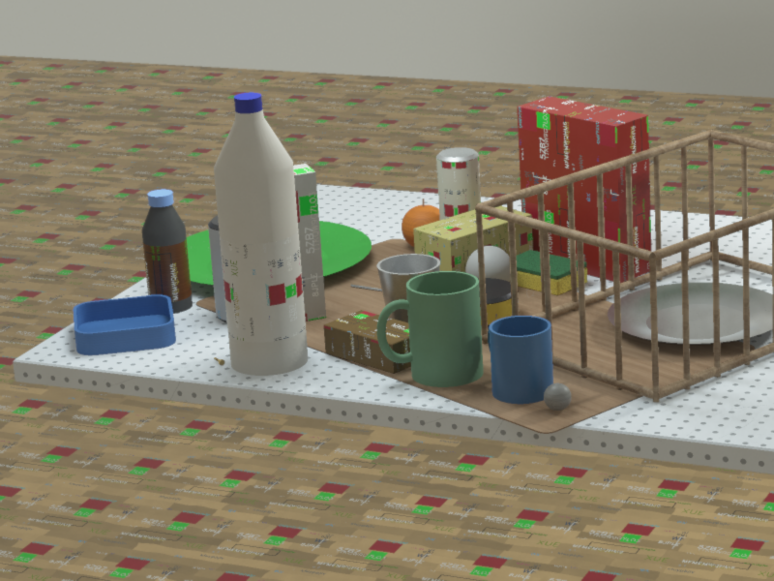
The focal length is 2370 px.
Need depth of the spot at pixel x=502, y=465 from the camera. Round it. Spell it out.
fifteen feet
What's nearer the camera in this picture, the ball at pixel x=557, y=396 or the box at pixel x=577, y=148?
the ball
Does the gap between the lens and the bottle at pixel x=166, y=252 exceed 5 feet? True or false?
true
Tell me the distance from the viewpoint to the spot at pixel x=107, y=350. Round it. Spell it out.
nine feet
camera to the mug at pixel x=439, y=328 distance pls
Round it. Spell it out.
eight feet
How far into the scene is the spot at pixel x=98, y=98, counting from the camera? Round it. Spell it out.
twenty-five feet
camera to the spot at pixel x=587, y=206 distance pls
Round it. Spell it out.
nine feet
